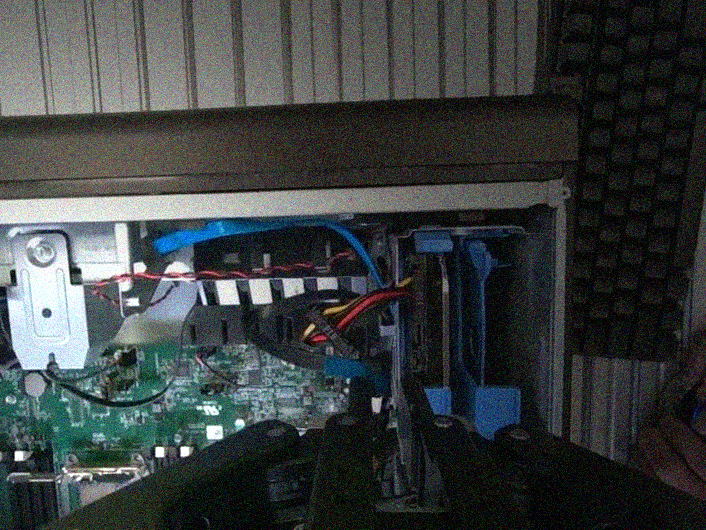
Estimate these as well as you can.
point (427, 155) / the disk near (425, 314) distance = 0.074 metres
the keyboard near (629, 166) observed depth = 0.318 metres
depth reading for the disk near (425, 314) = 0.207 metres
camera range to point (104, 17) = 0.350 metres
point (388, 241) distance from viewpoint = 0.239 metres
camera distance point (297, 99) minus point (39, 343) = 0.086 metres
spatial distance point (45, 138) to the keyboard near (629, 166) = 0.363 metres
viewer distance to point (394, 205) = 0.185 metres
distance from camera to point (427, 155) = 0.181 metres
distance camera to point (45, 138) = 0.186 metres
